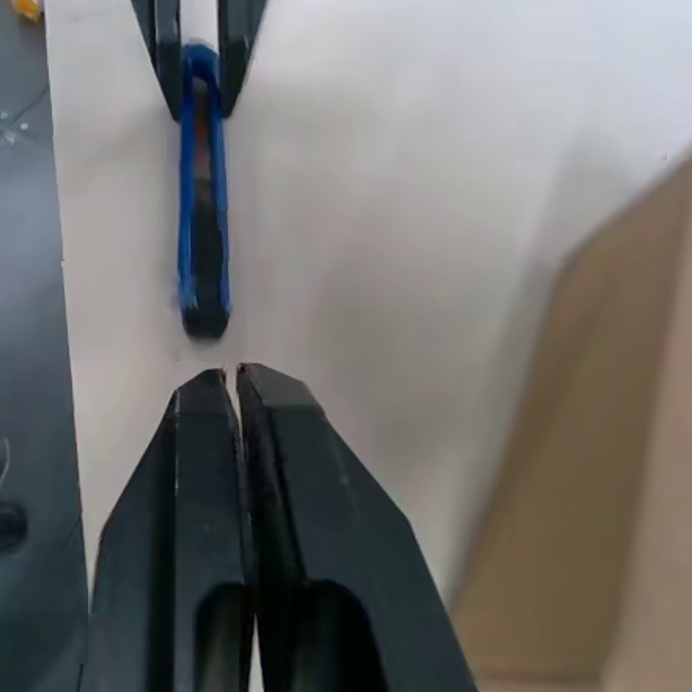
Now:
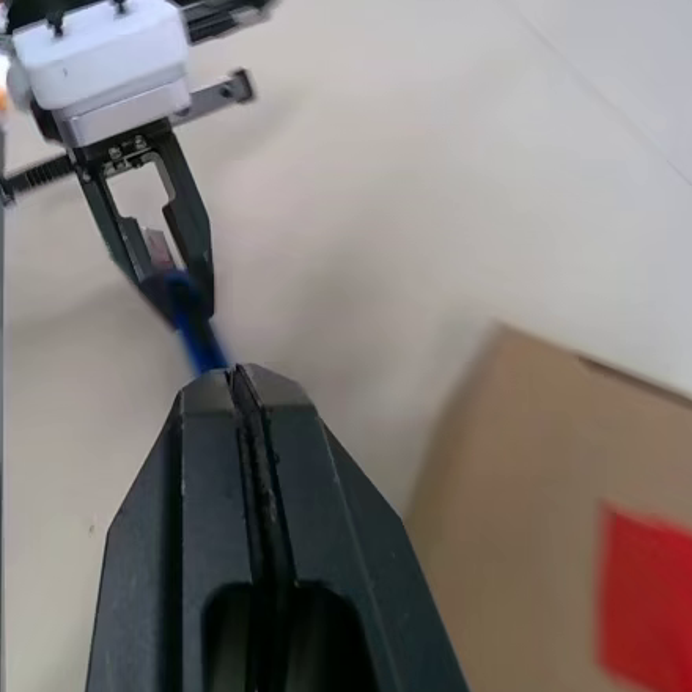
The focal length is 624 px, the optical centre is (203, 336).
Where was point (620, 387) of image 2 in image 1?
out of view
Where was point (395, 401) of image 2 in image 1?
[517, 234]
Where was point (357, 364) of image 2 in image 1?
[475, 189]
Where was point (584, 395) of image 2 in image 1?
out of view
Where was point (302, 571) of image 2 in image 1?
on the gripper
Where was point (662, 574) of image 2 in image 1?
out of view
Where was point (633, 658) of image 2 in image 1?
out of view
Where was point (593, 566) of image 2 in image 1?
out of view
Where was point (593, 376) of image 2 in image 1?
out of view
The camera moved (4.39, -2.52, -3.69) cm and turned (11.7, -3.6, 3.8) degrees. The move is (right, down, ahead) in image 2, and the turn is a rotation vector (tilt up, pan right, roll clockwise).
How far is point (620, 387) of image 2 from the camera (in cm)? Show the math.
Match in image 1: out of view, so can't triangulate
Depth ≈ 18.8 cm
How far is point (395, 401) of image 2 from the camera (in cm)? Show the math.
Match in image 1: (517, 234)
Lens distortion: small
Without the rotation = (517, 234) rotated by (-11.7, 3.6, -3.8) degrees = (559, 339)
Disparity in x = 559 - 395 = 164 px
Pixels from centre = 559 - 203 = 356 px
Depth = (focal length · move right - pixels from centre · move ahead) / disparity = (624 · 4.39 - 356 · (-3.69)) / 164 = (2739.36 - (-1313.64)) / 164 = 4053 / 164 = 24.7 cm
